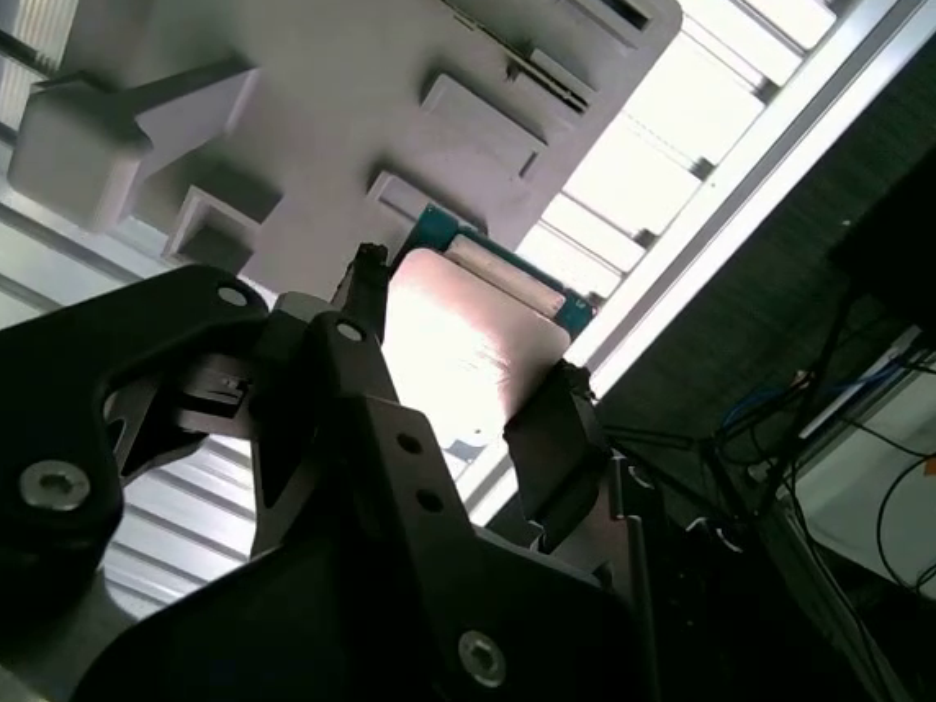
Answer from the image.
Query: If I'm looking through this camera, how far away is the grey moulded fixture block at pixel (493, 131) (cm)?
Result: 27.7
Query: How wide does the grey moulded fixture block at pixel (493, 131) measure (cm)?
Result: 1.7
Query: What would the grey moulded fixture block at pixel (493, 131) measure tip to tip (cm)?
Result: 5.4
